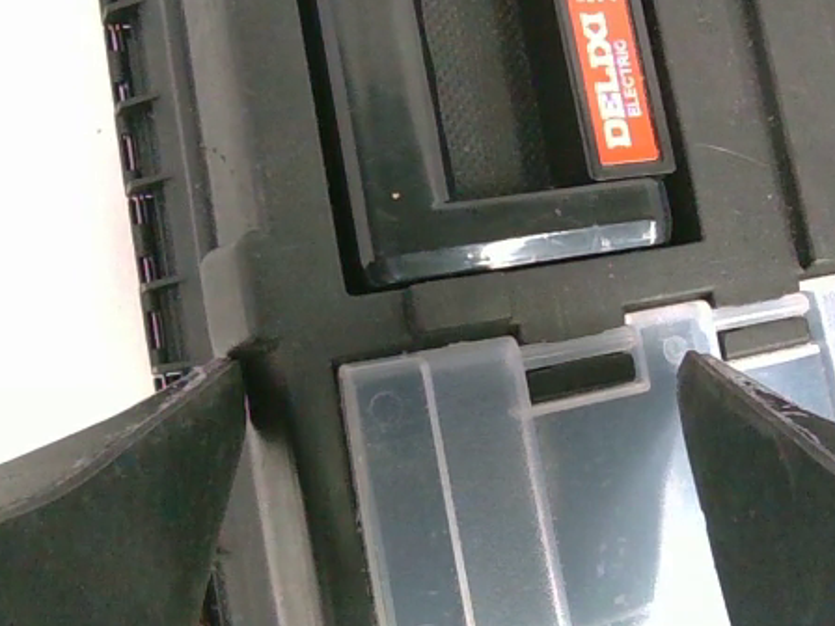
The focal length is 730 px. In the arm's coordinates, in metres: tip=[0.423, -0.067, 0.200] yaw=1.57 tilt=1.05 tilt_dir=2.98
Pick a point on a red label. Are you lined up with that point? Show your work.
Red label: pixel (604, 4)
Where the gripper would land, going straight down: (461, 375)
Error right in the picture ≈ 0.032 m
Error up in the picture ≈ 0.082 m
Picture right, in the arm's axes = (cos(yaw), sin(yaw)) = (cos(1.57), sin(1.57)) = (0.001, 1.000)
Picture up, in the arm's axes = (-sin(yaw), cos(yaw)) = (-1.000, 0.001)
Move = error right × picture right + error up × picture up = 0.032 × (0.001, 1.000) + 0.082 × (-1.000, 0.001) = (-0.082, 0.032) m
Target = tip + move = (0.423, -0.067) + (-0.082, 0.032) = (0.341, -0.035) m
Length of the move = √((-0.082)² + 0.032²) = 0.088 m
Lined up (within 0.02 m)? 0.088 ≥ 0.02, so no
